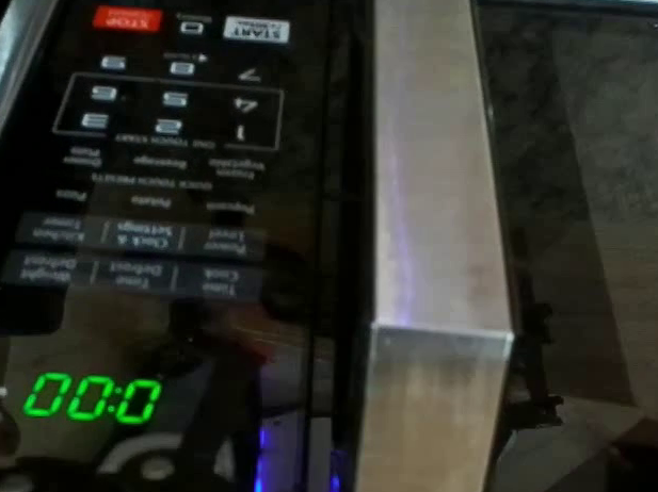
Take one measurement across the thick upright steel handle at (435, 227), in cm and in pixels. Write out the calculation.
Real size ≈ 2.3 cm
Edges: (372, 226), (500, 229)
Apparent size = √((500 - 372)² + (229 - 226)²) = 128 px
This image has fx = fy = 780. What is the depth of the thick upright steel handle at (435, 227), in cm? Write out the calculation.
Distance = focal length × real size / apparent size = 780 × 2.3 / 128 = 14.0 cm
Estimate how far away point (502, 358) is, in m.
0.129
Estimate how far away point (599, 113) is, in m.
0.234
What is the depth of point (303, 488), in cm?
15.6
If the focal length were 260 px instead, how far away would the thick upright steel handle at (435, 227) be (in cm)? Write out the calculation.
Distance = focal length × real size / apparent size = 260 × 2.3 / 128 = 4.7 cm
